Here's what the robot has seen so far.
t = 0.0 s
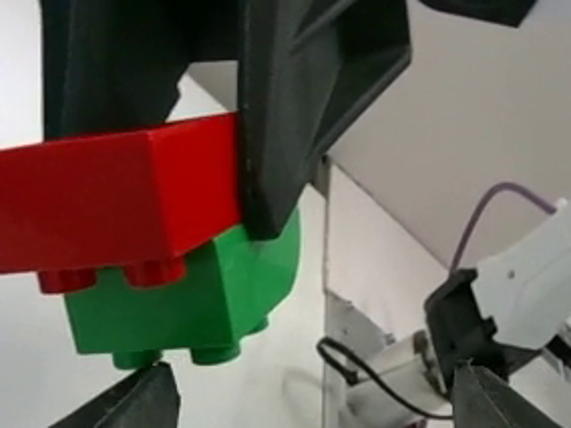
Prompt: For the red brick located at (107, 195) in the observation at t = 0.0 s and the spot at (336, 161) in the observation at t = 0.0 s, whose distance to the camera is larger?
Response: spot at (336, 161) in the observation at t = 0.0 s

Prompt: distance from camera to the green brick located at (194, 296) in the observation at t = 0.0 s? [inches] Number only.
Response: 5.3

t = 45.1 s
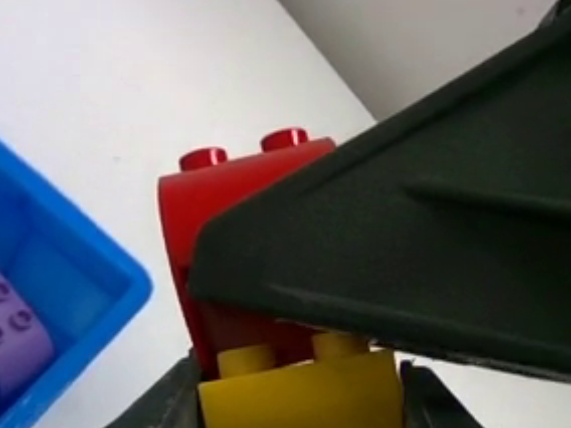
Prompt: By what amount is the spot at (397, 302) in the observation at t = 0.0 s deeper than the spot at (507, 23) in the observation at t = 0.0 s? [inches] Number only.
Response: 19.8

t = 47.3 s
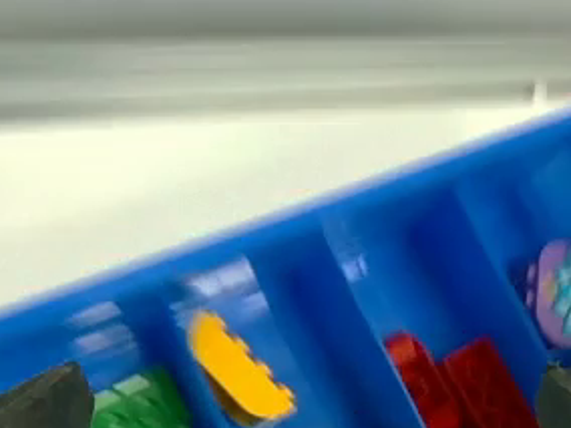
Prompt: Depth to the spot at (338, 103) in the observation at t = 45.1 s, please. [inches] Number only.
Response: 28.0

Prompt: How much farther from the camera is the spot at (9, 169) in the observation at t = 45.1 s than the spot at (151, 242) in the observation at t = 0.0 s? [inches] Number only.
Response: 9.3

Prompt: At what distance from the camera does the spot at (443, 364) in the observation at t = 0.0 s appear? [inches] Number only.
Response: 23.0

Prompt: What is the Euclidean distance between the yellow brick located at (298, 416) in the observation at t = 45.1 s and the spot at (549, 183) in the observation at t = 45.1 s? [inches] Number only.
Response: 2.1

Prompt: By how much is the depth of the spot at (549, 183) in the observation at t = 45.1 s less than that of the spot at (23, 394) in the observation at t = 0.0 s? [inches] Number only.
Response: 12.1

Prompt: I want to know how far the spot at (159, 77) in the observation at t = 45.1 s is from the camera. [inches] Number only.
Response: 23.2

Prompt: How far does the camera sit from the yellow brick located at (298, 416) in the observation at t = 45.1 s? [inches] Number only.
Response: 4.9

